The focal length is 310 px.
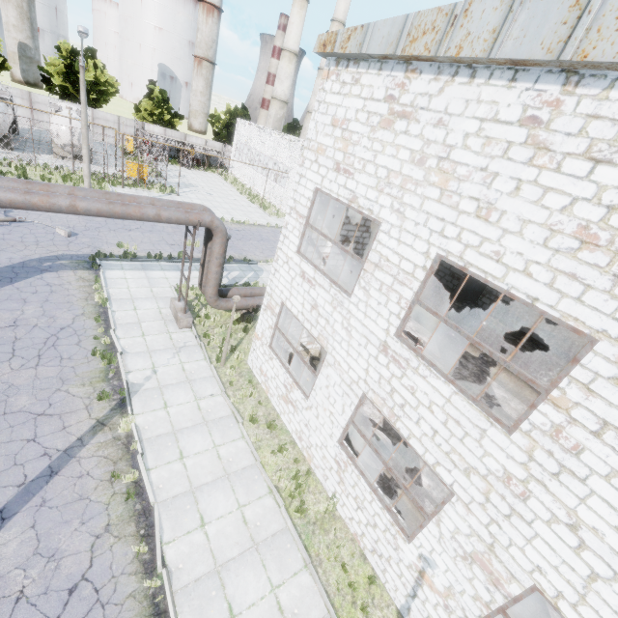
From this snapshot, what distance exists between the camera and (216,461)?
941cm

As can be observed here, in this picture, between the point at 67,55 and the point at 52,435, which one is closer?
the point at 52,435

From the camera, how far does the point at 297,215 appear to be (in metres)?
9.88

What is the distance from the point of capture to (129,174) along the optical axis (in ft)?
95.0

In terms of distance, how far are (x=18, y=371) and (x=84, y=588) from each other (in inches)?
279

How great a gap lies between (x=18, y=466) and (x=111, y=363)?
4045 mm

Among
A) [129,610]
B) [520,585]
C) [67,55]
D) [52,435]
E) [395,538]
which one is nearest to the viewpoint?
[520,585]

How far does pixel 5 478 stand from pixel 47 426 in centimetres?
152

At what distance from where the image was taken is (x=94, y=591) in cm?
638

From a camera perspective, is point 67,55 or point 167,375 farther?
point 67,55

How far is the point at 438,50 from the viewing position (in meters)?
5.63

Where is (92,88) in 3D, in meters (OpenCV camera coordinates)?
(-28.33, -28.83, 40.38)

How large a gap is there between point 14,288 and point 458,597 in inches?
723

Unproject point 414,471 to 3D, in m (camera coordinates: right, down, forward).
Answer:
(3.69, 5.68, 10.78)

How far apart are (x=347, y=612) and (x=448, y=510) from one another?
12.2ft

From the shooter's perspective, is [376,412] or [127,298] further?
[127,298]

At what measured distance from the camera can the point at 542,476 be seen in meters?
5.04

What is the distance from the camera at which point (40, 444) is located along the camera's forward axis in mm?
8383

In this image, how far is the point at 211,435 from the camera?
33.2ft

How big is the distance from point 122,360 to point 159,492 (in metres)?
5.42

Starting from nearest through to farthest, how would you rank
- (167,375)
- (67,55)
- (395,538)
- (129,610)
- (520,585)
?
(520,585)
(129,610)
(395,538)
(167,375)
(67,55)

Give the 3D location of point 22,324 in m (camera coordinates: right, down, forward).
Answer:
(-10.79, 0.60, 11.65)

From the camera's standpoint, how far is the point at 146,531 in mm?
7469
